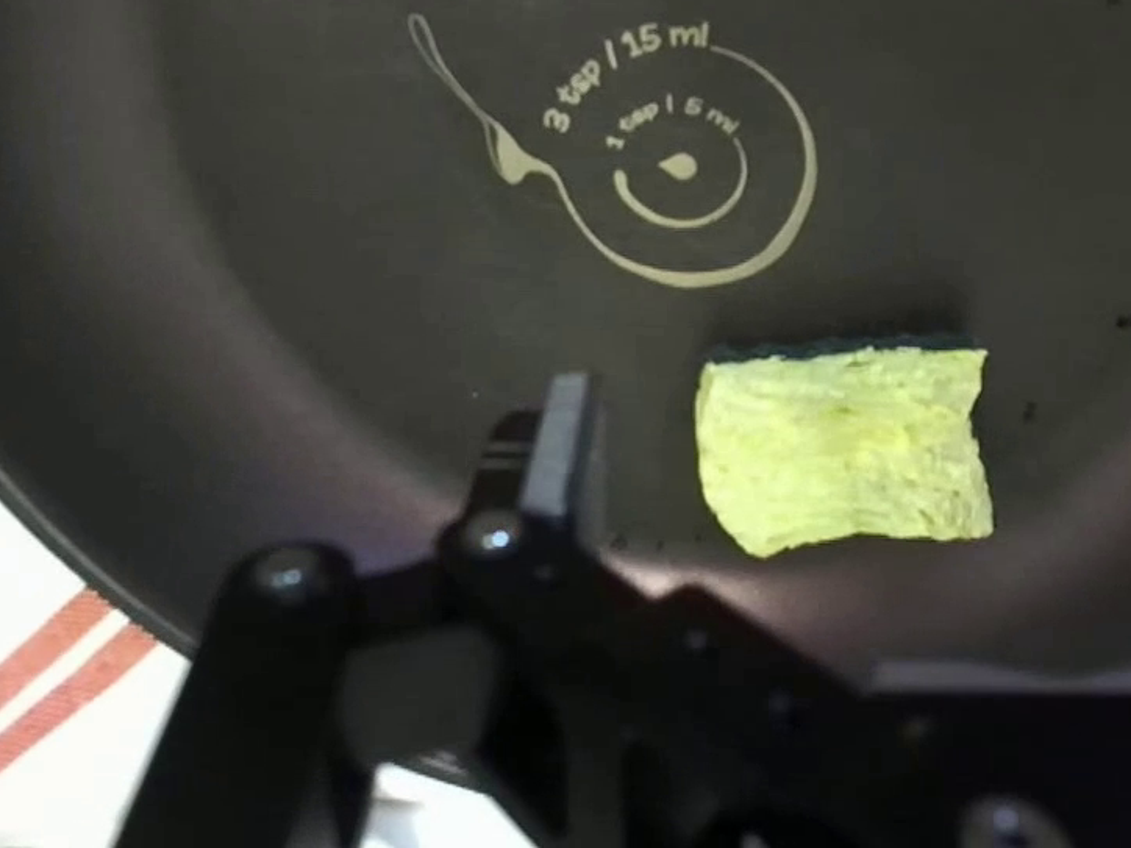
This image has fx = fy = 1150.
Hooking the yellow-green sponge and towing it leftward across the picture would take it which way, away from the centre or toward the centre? toward the centre
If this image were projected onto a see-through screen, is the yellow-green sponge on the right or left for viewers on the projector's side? right
